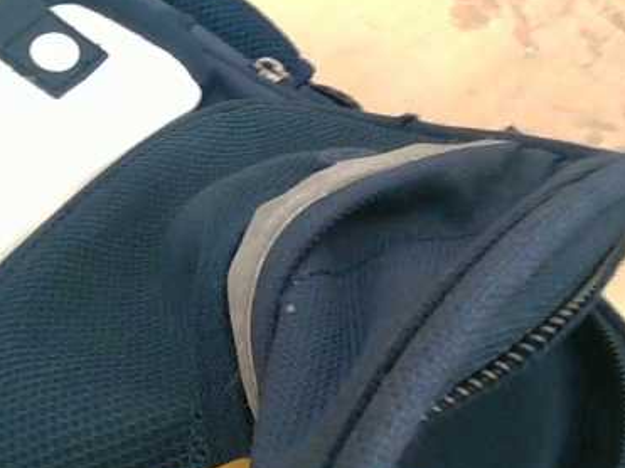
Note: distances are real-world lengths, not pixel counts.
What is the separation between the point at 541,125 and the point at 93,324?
37.3 centimetres

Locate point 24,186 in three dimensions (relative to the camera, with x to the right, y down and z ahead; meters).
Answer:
(-0.070, -0.012, 0.158)

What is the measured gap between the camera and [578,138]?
1.466 ft

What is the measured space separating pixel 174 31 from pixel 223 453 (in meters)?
0.145

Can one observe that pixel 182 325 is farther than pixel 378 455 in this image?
Yes

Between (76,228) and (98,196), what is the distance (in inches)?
0.40

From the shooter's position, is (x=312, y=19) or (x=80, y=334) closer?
(x=80, y=334)

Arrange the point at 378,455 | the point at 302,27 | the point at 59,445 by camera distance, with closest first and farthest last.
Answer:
the point at 378,455
the point at 59,445
the point at 302,27

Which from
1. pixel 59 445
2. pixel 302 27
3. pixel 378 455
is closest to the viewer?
pixel 378 455

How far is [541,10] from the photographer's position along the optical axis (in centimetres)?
50.4

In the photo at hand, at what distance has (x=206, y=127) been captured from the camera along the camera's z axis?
0.168 metres

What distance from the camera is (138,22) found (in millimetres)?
204

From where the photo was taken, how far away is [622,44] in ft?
1.744

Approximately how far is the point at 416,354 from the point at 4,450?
82 millimetres

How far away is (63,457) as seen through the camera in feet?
0.359

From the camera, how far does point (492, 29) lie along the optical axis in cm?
46.5

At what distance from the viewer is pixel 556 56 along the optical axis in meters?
0.482

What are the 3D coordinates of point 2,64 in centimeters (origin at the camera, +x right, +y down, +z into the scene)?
(-8.4, -4.6, 17.4)

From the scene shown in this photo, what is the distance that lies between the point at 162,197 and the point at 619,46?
1.598 feet

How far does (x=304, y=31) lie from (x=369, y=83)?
48 mm

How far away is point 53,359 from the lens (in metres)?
0.121

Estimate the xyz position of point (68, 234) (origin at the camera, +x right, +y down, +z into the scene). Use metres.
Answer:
(-0.051, 0.000, 0.136)

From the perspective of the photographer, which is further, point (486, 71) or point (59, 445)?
point (486, 71)
